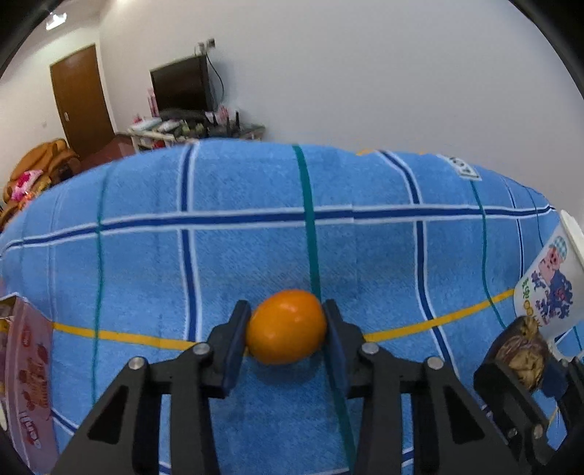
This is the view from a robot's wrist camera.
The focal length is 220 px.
Facing the lens head-on, would the cloth located at x=199, y=228 be off to your left or right?
a) left
b) right

b

Hit the cloth located at x=199, y=228 sideways toward the farthest side edge of the frame. Which way is that, right or left?
a) left
b) right

b

